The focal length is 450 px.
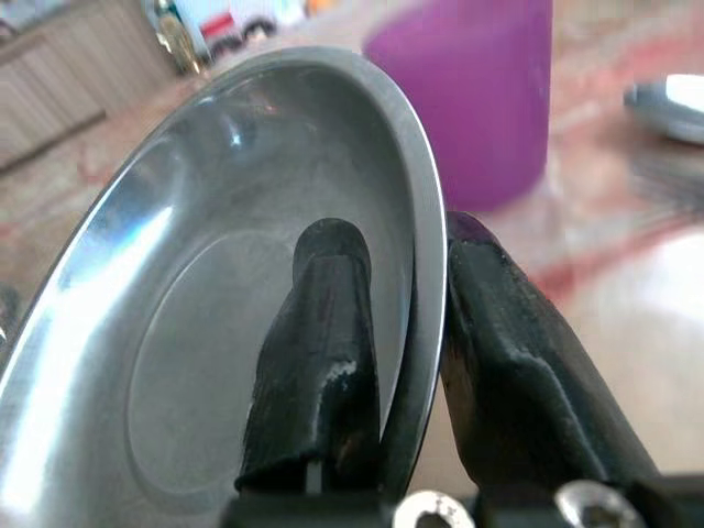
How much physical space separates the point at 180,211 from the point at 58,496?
0.378ft

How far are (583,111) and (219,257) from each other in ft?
0.672

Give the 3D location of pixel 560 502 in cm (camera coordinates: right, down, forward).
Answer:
(2.6, 3.0, 5.5)

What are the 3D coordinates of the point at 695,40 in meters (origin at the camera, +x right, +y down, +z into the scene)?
(0.194, -0.123, 0.249)

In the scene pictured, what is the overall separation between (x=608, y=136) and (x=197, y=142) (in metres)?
0.190

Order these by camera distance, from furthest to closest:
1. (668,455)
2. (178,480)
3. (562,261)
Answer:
(562,261)
(178,480)
(668,455)

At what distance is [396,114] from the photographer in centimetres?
10.4

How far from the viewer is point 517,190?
0.171 meters

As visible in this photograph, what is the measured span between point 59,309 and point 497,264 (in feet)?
0.638

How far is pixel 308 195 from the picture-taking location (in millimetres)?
155

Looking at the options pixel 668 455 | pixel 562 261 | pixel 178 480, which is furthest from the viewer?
pixel 562 261

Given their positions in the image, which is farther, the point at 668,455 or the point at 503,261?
the point at 668,455

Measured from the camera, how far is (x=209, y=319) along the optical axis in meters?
0.168

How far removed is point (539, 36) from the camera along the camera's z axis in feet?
0.496

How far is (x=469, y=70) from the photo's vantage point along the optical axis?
5.42 inches

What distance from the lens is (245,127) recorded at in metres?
0.173

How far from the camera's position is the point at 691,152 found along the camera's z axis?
18.0 centimetres

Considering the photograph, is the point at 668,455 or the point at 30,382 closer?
the point at 668,455

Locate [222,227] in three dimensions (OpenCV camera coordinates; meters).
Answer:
(-0.053, -0.013, 0.185)

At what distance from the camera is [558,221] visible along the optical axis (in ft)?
0.609

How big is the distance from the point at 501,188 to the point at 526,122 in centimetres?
2.5

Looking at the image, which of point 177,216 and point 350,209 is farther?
point 177,216

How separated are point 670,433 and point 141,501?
156 millimetres
